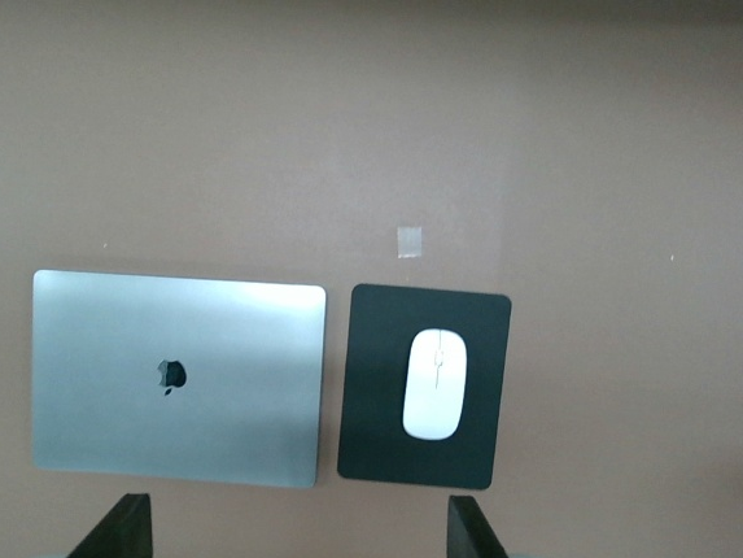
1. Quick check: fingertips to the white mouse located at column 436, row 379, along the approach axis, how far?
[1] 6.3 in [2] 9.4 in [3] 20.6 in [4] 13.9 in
4
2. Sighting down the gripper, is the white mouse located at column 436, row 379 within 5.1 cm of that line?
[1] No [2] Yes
1
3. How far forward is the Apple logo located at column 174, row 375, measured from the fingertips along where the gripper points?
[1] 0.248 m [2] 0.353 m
2
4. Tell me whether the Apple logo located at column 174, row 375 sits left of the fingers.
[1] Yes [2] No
1
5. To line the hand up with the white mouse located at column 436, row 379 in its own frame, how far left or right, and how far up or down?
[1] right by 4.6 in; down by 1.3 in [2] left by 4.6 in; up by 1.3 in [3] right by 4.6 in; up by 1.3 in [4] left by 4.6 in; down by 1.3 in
1
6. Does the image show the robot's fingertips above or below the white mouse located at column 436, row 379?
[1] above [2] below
2
